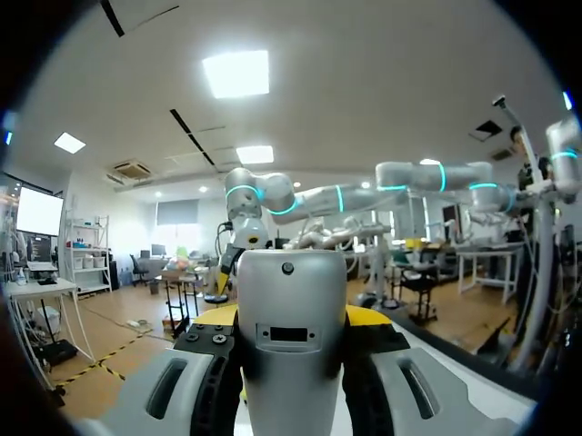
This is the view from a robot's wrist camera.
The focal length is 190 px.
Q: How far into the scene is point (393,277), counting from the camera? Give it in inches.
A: 94.1 inches
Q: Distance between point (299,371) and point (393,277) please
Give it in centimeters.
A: 278.5 centimeters
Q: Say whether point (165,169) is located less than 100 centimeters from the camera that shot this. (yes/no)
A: no
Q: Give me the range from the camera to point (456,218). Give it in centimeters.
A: 413.8 centimeters
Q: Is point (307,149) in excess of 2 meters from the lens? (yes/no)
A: yes
